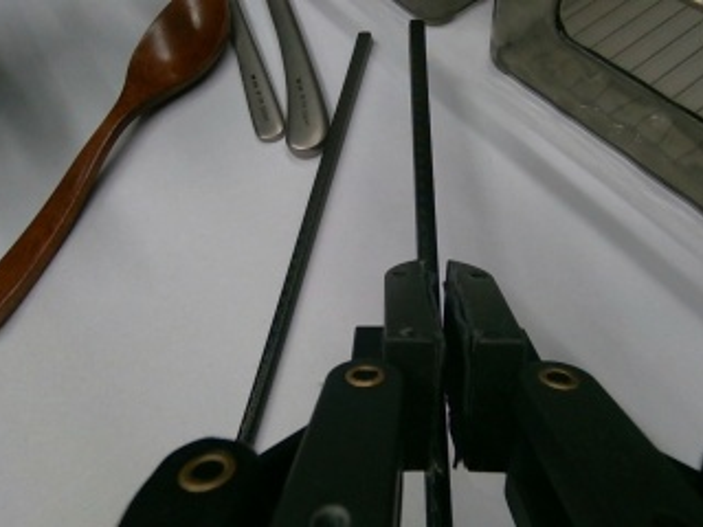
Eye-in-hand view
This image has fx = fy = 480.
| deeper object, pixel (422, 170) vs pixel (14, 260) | Pixel (14, 260). |
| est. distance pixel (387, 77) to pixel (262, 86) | 6 cm. |
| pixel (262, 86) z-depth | 21 cm. |
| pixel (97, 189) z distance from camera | 21 cm. |
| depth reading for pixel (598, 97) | 16 cm. |
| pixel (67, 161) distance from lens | 22 cm. |
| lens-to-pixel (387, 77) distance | 21 cm. |
